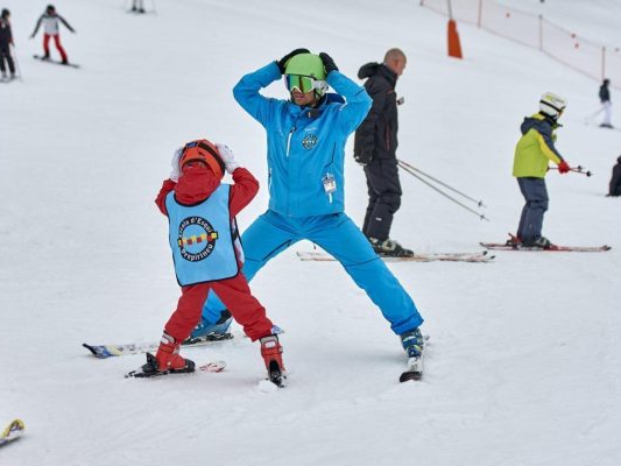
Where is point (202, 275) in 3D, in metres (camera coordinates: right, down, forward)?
(-0.58, 0.23, 9.07)

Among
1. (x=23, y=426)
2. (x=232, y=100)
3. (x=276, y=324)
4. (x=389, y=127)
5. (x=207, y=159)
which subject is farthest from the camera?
(x=232, y=100)

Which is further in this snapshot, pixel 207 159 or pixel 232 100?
pixel 232 100

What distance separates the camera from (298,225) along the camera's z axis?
1014 centimetres

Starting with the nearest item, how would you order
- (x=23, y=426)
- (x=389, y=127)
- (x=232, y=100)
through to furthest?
1. (x=23, y=426)
2. (x=389, y=127)
3. (x=232, y=100)

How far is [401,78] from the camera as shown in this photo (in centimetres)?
4439

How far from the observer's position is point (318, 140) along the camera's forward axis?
389 inches

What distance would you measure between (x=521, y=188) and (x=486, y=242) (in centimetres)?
93

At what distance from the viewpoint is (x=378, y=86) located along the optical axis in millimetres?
16027

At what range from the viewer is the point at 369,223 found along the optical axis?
664 inches

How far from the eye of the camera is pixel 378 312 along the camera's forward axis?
12731 mm

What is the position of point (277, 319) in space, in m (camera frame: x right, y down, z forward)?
(-0.24, 0.63, 12.39)

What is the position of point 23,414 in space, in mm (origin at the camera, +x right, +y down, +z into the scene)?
(-1380, 872, 8198)

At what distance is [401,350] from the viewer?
1077 centimetres

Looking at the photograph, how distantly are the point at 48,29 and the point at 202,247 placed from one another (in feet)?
98.4

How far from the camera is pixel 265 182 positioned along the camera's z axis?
24.7m

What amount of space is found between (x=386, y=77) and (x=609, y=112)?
28050 mm

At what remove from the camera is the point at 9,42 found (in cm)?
3329

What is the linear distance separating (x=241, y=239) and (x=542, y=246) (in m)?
8.64

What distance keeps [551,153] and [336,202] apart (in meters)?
8.31

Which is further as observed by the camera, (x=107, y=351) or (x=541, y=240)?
(x=541, y=240)

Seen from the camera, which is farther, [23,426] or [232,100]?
[232,100]

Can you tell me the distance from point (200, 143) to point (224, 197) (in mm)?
353
